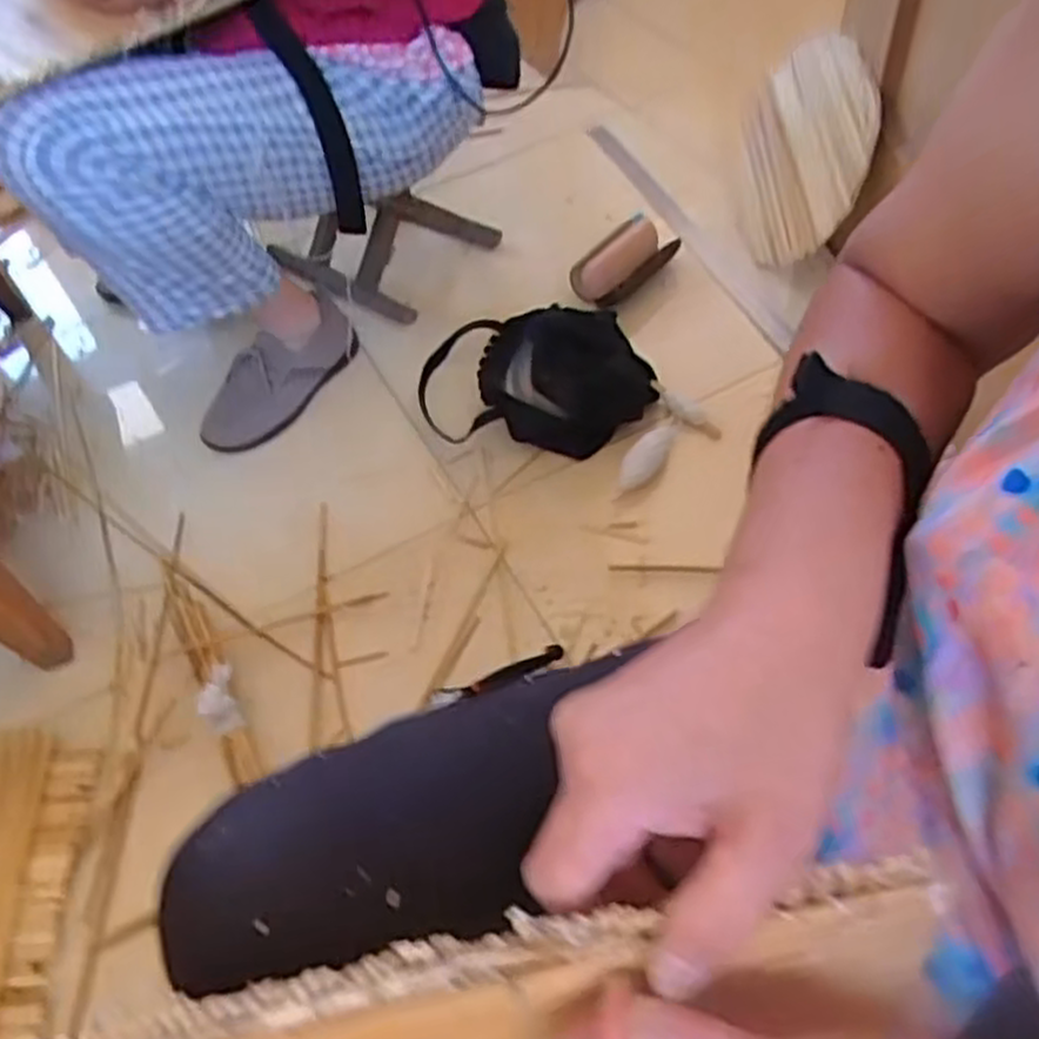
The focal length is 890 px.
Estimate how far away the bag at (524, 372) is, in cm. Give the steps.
Opposite edges: (423, 367), (660, 395)
Real size ≈ 27.5 cm
Size in the image = sqrt((660 - 423)^2 + (395 - 367)^2) = 239 px
Depth = focal length * real size / size in the image = 890 * 27.5 / 239 = 102.4 cm
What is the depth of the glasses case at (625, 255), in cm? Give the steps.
Opposite edges: (579, 298), (657, 228)
Real size ≈ 13.7 cm
Size in the image = sqrt((657 - 579)^2 + (298 - 228)^2) = 105 px
Depth = focal length * real size / size in the image = 890 * 13.7 / 105 = 116.1 cm
